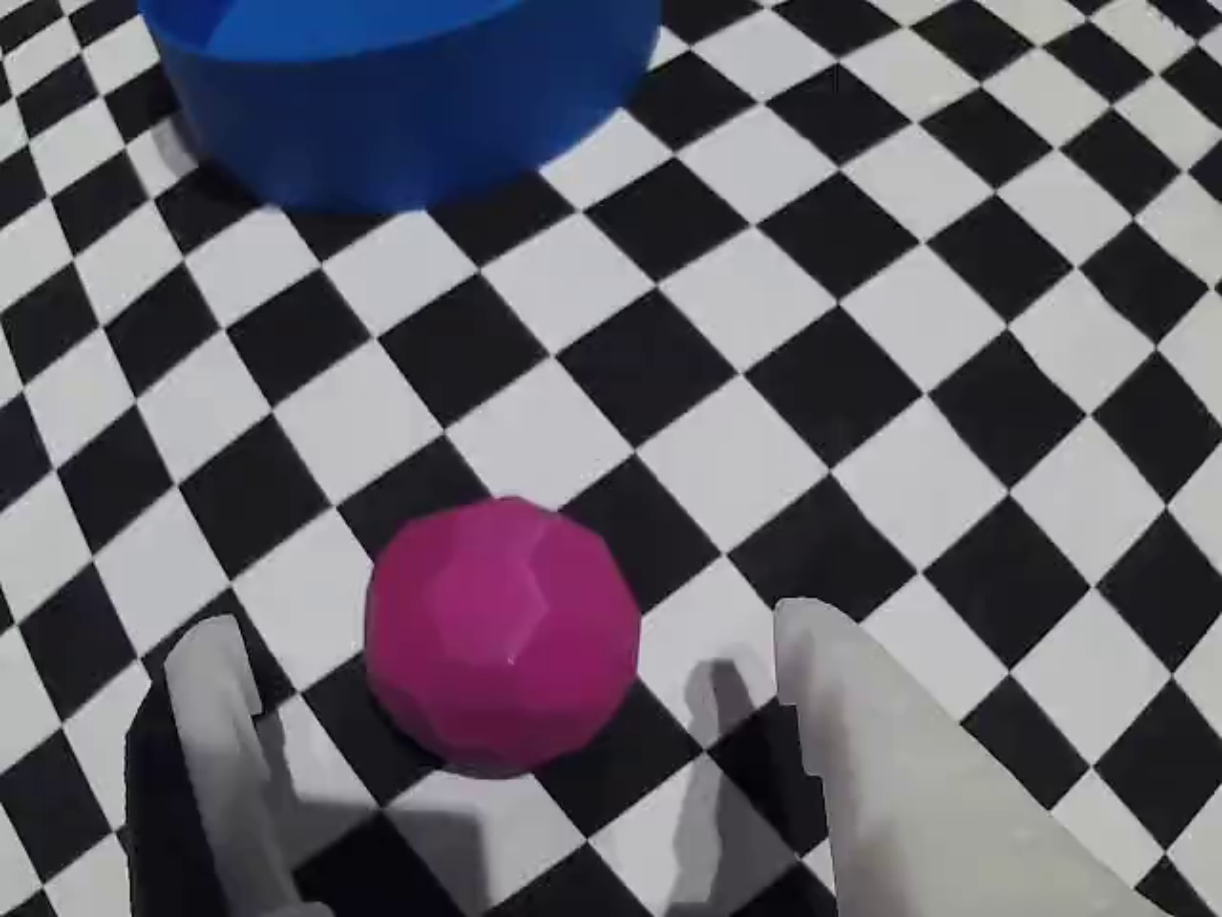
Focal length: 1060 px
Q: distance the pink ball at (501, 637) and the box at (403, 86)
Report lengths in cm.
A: 8.3 cm.
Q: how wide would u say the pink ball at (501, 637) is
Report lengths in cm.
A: 3.2 cm.
